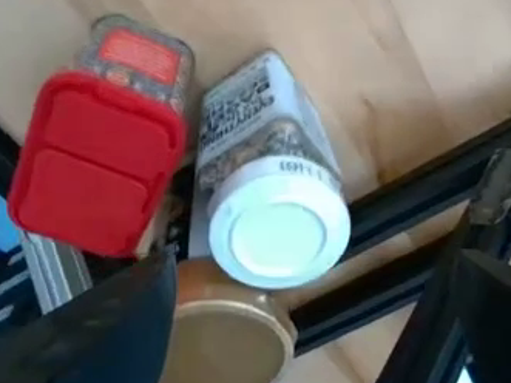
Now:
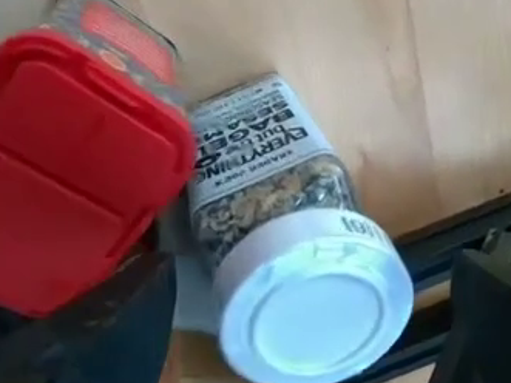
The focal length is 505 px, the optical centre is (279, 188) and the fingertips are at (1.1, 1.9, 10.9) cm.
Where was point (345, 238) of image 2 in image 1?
[279, 176]
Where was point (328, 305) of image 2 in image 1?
[280, 223]
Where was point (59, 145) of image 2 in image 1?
[92, 142]
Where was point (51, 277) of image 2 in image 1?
[111, 229]
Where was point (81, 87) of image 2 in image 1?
[95, 102]
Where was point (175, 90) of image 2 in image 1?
[174, 86]
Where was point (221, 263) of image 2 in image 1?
[209, 205]
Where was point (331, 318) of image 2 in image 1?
[285, 233]
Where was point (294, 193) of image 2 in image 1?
[259, 148]
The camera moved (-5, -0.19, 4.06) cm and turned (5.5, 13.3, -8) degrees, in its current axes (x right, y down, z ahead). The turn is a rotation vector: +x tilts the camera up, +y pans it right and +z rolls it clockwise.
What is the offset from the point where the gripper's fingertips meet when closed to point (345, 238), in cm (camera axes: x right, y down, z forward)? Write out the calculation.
Same point in image 1: (279, 176)
Lens distortion: small
Corrected for the turn = (279, 176) rotated by (-5.5, -13.3, 8) degrees = (158, 217)
Disparity in x = 158 - 345 = -187 px
Pixels from centre = 158 - 279 = -121 px
Depth = (focal length * move right - pixels from centre * move ahead) / disparity = (505 * (-5) - (-121) * 4.06) / (-187) = (-2525 - (-491.26)) / (-187) = -2033.74 / (-187) = 10.9 cm
Right of the camera = (x - centre x) * depth / focal length = (345 - 279) * 10.9 / 505 = 1.4 cm
Down from the camera = (y - centre y) * depth / focal length = (238 - 188) * 10.9 / 505 = 1.1 cm
Offset = (right, down, depth) - fingertips = (1.4, 1.1, 10.9) - (1.1, 1.9, 10.9) = (0.3, -0.8, 0.0) cm
Between the fingers? yes
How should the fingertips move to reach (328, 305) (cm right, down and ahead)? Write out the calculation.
Same point in image 1: (280, 223)
Lens distortion: small
Corrected for the turn = (280, 223) rotated by (-5.5, -13.3, 8) degrees = (152, 265)
Disparity in x = 152 - 328 = -176 px
Pixels from centre = 152 - 279 = -127 px
Depth = (focal length * move right - pixels from centre * move ahead) / disparity = (505 * (-5) - (-127) * 4.06) / (-176) = (-2525 - (-515.62)) / (-176) = -2009.38 / (-176) = 11.4 cm
Right of the camera = (x - centre x) * depth / focal length = (328 - 279) * 11.4 / 505 = 1.1 cm
Down from the camera = (y - centre y) * depth / focal length = (305 - 188) * 11.4 / 505 = 2.6 cm
Offset = (right, down, depth) - fingertips = (1.1, 2.6, 11.4) - (1.1, 1.9, 10.9) = (0.0, 0.7, 0.5) cm
Between the fingers? yes
